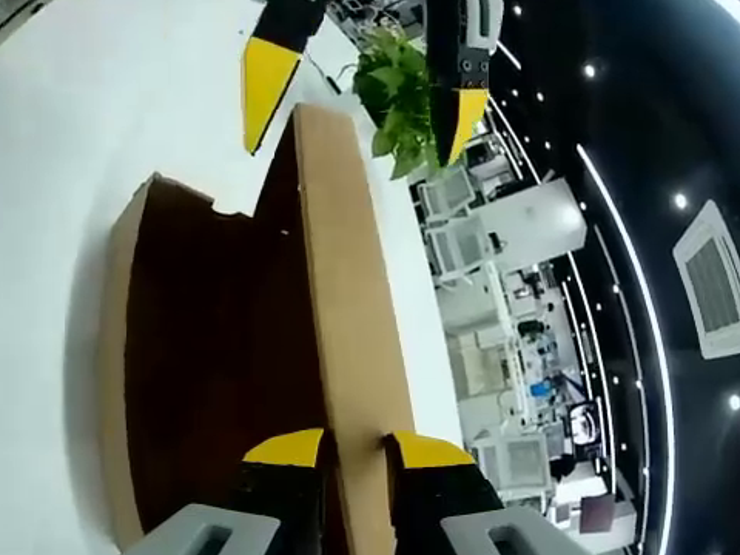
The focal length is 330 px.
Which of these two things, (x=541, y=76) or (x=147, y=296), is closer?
(x=147, y=296)

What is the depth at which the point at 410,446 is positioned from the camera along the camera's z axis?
92 millimetres

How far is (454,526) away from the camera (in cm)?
5.1

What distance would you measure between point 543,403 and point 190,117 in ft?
18.751

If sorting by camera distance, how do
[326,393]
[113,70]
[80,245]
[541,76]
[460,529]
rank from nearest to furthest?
[460,529] → [326,393] → [80,245] → [113,70] → [541,76]

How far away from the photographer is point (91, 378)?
175 mm

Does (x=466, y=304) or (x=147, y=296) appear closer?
(x=147, y=296)

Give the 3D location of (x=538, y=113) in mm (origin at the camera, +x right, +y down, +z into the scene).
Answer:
(2944, -2816, 4527)

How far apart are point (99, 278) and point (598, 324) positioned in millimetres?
6176

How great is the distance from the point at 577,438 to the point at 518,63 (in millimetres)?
5388

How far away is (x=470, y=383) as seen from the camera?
393.4cm

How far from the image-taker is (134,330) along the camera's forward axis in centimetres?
23.2

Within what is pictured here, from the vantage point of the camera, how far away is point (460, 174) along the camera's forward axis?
3.164 metres

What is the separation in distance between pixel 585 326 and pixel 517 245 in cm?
189.6

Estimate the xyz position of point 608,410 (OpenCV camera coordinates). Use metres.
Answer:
(4.273, 2.287, 4.239)

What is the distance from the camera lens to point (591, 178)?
392.6cm

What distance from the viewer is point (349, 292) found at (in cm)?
13.4

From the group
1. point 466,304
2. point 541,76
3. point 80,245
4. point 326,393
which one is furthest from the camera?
point 541,76

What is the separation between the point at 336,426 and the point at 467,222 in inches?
123.35

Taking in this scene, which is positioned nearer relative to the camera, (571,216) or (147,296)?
(147,296)

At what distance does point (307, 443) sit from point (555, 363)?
19.556ft

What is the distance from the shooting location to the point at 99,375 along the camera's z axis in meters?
0.182

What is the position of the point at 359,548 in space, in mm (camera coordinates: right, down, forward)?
(-1, 100, 89)
